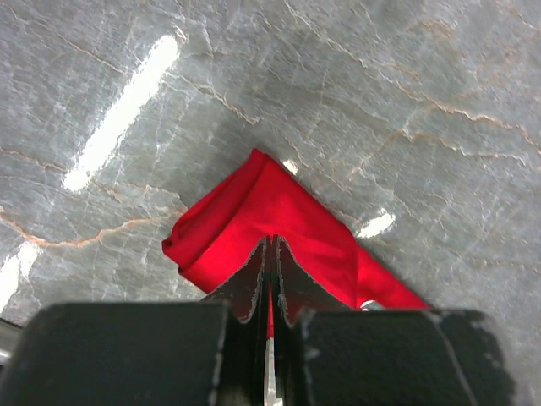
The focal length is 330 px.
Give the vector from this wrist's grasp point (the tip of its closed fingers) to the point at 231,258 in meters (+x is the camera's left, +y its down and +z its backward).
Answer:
(0.022, 0.010, -0.026)

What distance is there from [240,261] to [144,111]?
9.2 centimetres

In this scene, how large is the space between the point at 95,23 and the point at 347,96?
0.13m

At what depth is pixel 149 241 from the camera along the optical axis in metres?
0.20

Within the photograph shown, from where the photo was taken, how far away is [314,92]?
17.9 cm

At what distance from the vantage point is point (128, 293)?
206 mm

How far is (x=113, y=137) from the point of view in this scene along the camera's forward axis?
0.557 feet

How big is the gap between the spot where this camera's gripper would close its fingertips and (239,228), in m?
0.03

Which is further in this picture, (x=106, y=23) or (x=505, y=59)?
(x=505, y=59)

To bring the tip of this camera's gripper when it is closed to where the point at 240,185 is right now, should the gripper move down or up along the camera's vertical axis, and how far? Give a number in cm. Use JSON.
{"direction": "up", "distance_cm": 2.8}

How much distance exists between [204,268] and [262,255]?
0.07 meters

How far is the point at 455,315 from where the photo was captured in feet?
0.11

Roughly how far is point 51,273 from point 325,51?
200mm

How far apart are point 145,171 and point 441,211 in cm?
19.0

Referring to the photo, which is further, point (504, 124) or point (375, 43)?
point (504, 124)

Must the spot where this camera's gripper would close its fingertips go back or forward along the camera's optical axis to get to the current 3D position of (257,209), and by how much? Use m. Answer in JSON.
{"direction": "forward", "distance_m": 0.022}

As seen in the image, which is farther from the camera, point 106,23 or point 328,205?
point 328,205

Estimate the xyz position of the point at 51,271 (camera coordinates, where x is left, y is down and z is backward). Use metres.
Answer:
(0.131, 0.040, -0.192)

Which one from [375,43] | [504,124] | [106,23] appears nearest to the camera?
[106,23]

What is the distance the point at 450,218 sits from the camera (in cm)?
22.7

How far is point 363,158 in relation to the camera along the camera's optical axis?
0.651 feet

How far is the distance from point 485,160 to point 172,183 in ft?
0.65

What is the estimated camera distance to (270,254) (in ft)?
0.40

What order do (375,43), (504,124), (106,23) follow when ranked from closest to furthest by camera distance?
(106,23), (375,43), (504,124)

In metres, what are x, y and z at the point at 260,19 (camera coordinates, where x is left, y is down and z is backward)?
(0.007, -0.091, -0.161)

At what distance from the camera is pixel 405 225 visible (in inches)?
8.76

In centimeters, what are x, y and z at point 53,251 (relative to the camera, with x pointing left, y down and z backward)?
(12.7, 2.7, -18.7)
